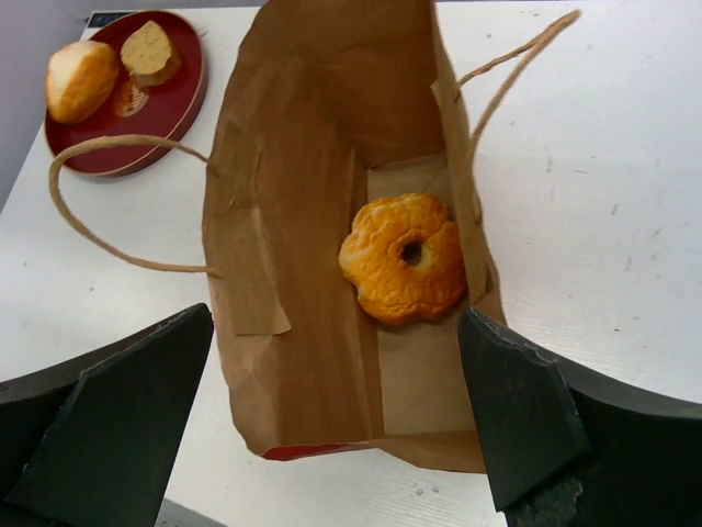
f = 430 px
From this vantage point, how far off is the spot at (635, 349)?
About 0.407 m from the camera.
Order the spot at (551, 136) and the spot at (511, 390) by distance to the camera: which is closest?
The spot at (511, 390), by the look of it.
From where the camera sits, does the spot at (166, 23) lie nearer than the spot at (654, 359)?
no
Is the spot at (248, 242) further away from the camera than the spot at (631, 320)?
no
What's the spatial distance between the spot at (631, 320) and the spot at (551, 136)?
Straight line: 0.218 m.
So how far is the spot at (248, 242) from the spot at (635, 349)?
Looks like 0.373 m.
